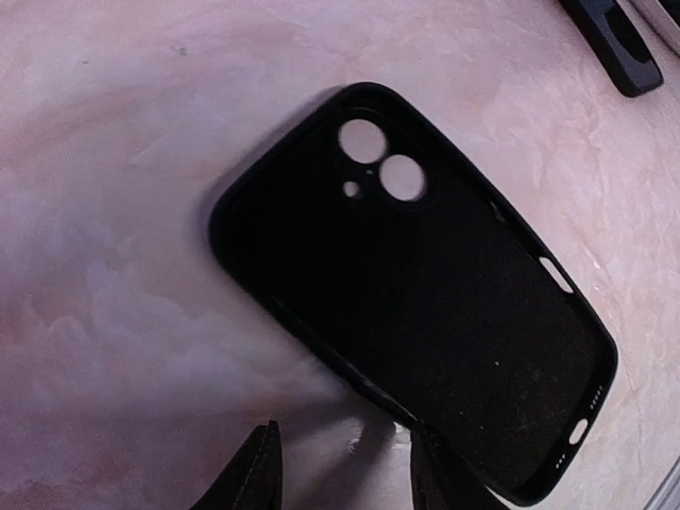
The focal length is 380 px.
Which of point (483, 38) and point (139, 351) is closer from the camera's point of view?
point (139, 351)

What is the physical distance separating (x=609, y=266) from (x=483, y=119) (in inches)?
3.48

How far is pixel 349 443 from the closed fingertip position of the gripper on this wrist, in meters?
0.009

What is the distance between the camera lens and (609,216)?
14.6cm

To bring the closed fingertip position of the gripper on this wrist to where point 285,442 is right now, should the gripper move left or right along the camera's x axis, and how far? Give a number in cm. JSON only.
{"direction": "left", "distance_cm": 1.7}

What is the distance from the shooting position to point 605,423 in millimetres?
128

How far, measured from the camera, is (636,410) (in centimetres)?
13.6

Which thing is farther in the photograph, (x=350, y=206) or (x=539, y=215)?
(x=539, y=215)

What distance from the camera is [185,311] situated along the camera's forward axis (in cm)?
9.6

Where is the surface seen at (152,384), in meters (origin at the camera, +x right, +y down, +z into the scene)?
(-0.052, 0.035, 0.091)

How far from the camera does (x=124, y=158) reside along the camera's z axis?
3.85 inches

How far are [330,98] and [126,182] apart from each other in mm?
70

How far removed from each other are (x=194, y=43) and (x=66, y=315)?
3.82 inches

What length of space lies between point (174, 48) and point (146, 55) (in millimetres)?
10

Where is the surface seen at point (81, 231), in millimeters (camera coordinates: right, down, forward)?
(-76, -7, 91)

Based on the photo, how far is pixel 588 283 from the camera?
135 millimetres

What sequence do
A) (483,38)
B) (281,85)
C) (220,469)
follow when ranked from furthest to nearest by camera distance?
(483,38), (281,85), (220,469)

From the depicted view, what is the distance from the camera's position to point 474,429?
0.11 metres

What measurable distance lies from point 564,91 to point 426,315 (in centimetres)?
13.8

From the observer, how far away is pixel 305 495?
0.10m

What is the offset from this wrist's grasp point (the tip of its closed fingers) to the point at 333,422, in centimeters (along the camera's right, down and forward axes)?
(-0.4, -0.3, 0.7)

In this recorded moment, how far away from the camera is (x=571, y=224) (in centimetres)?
13.7

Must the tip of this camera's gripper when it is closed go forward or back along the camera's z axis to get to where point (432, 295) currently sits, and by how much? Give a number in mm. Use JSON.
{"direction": "forward", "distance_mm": 20}

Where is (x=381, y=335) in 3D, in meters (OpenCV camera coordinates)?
(0.012, 0.023, 0.108)

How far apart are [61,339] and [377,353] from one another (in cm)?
9.4

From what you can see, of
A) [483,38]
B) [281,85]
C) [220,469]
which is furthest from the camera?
[483,38]
